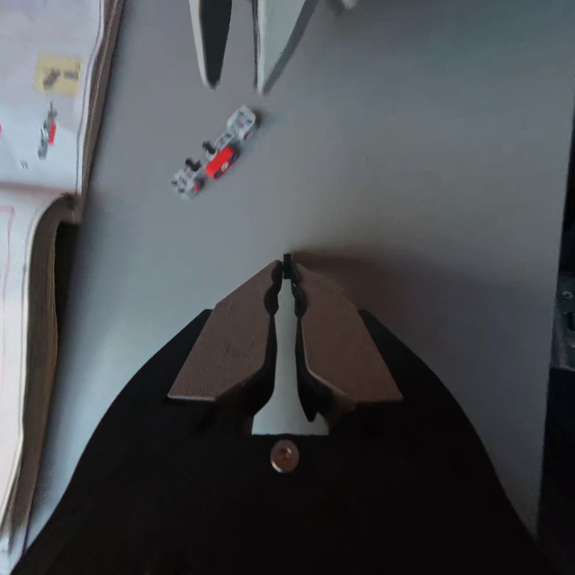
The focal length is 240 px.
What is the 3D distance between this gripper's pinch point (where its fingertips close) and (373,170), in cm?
8.0

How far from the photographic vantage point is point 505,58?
0.472 feet

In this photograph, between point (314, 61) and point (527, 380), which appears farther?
point (314, 61)

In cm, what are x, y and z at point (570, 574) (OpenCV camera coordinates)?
(23.6, 24.0, 20.2)

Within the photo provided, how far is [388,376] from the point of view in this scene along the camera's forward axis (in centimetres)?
7.0

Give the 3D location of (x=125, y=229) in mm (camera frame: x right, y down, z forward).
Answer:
(-121, -43, 179)

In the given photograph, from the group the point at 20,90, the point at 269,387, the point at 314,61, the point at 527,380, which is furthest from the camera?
the point at 20,90

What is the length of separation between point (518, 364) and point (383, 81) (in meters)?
0.188

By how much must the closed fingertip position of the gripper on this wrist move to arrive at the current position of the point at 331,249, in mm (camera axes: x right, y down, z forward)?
(29, -9, 1)

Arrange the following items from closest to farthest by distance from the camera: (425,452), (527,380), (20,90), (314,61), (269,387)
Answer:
(425,452) → (269,387) → (527,380) → (314,61) → (20,90)

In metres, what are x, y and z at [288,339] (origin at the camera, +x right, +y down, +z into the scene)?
(0.000, 0.033, 0.154)

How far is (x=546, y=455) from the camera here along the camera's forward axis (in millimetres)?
215

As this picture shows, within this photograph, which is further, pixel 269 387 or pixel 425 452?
pixel 269 387

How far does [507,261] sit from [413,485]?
14.5cm

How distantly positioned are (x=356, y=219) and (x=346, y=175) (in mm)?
30

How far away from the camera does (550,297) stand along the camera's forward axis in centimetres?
13.1

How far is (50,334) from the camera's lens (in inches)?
6.87

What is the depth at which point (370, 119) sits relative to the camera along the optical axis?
15.5 centimetres

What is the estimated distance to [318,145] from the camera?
16.0cm

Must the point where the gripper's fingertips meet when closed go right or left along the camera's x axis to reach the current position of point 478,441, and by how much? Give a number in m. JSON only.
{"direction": "right", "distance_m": 0.044}

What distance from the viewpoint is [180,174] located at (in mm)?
167

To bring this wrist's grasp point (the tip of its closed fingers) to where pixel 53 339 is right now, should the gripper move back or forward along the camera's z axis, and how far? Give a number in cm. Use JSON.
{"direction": "forward", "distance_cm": 2.4}

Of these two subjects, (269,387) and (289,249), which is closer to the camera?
(269,387)

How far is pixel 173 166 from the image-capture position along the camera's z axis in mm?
176

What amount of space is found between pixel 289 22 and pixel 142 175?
14.5 centimetres

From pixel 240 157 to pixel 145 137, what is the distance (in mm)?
78

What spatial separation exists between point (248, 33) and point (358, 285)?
0.641 feet
